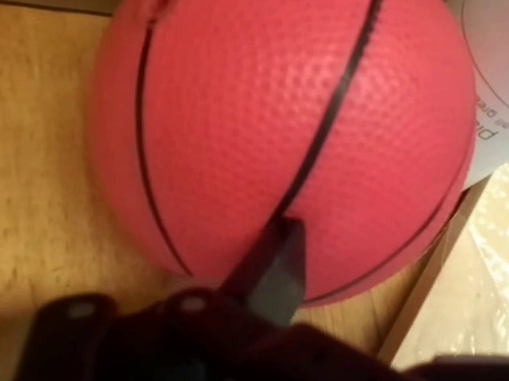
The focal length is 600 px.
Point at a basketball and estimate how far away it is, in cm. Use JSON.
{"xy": [287, 90], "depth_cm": 14.0}
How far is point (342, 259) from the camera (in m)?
0.158
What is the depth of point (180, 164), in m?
0.144
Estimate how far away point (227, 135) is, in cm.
14.1
